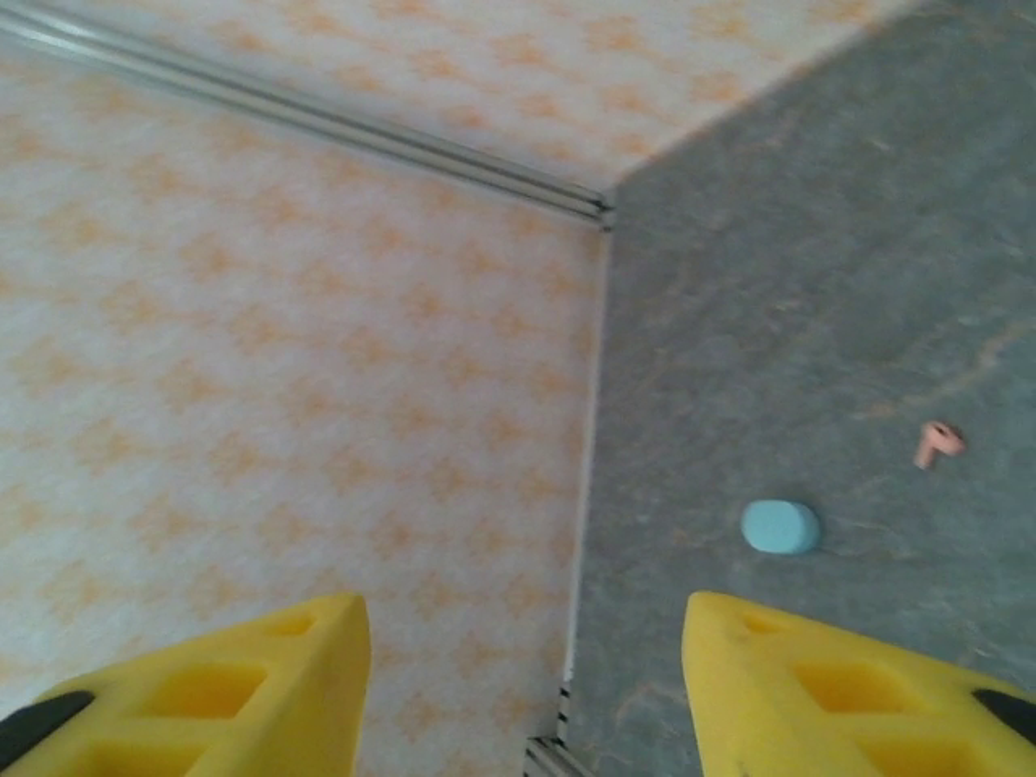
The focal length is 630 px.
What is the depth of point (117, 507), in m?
0.636
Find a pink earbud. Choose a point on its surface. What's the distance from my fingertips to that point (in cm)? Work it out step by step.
Where the fingertips would meet: pixel (527, 621), depth ≈ 9.3 cm
Pink earbud: pixel (941, 437), depth ≈ 40.7 cm
Forward = object depth − fingertip depth = 40.7 − 9.3 = 31.4 cm
Right of the fingertips ≈ 27.0 cm
Down from the fingertips ≈ 0.0 cm
Distance = √(forward² + right² + down²) = √(31.4² + 27.0² + 0.0²) = 41.4 cm
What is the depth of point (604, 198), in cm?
88.2
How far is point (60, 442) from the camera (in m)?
0.618
